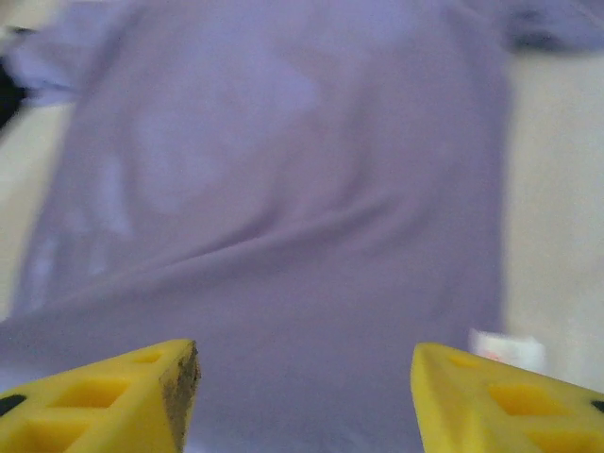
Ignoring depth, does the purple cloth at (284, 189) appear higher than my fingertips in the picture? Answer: Yes.
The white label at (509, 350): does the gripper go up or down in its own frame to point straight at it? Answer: To aim directly at the white label at (509, 350), the end effector must shift, in its own frame, down.
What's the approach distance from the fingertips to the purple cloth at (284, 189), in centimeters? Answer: Still 25.3 centimeters.
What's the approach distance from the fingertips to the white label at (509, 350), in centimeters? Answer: Still 11.7 centimeters.
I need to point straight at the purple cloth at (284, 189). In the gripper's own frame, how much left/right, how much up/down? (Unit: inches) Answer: It's 0.7 inches left and 2.0 inches down in the gripper's frame.
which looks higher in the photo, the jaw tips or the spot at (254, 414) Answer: In the photo, the jaw tips appear higher than the spot at (254, 414).
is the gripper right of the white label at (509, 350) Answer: No
